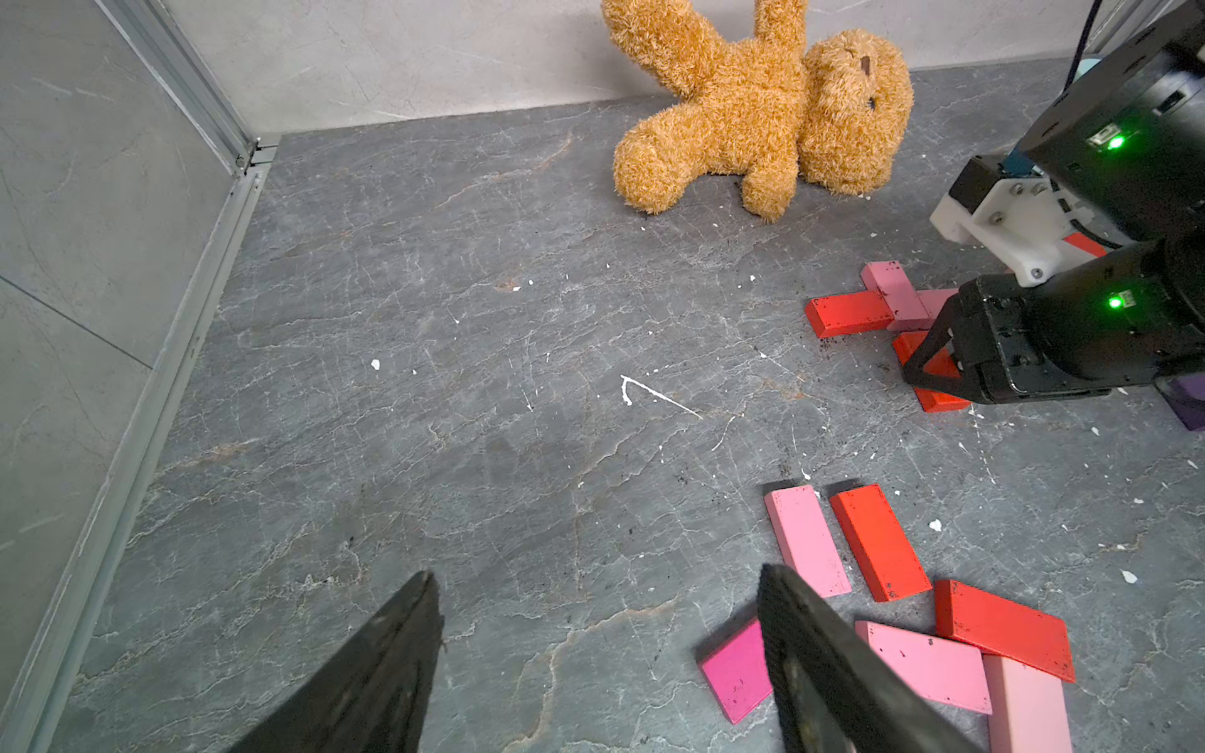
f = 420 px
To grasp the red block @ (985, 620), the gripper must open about 3.0 cm.
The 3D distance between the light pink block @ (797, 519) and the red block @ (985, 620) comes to 11.0 cm.
